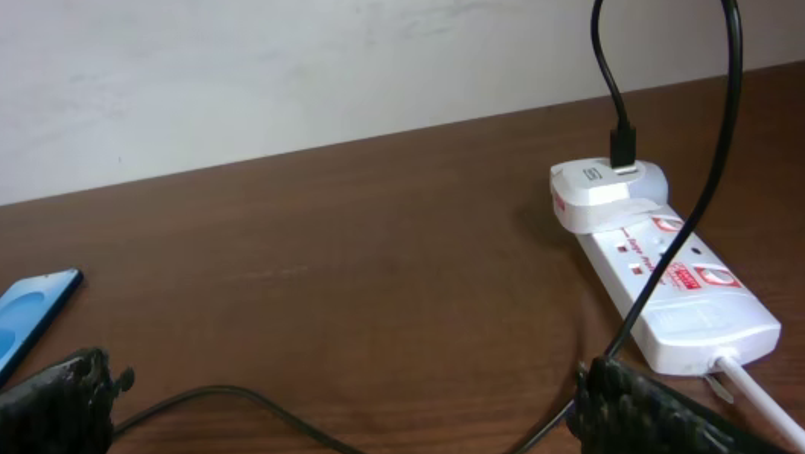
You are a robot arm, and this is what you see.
fingers to the black plug at pixel (623, 163) forward along the tool axis ... 0.25 metres
the strip at pixel (703, 322) horizontal offset from tool tip ... 0.19 metres to the right
the black plug at pixel (623, 163) lateral side relative to the gripper ... Right
end effector to the strip at pixel (703, 322) axial ... 0.14 metres
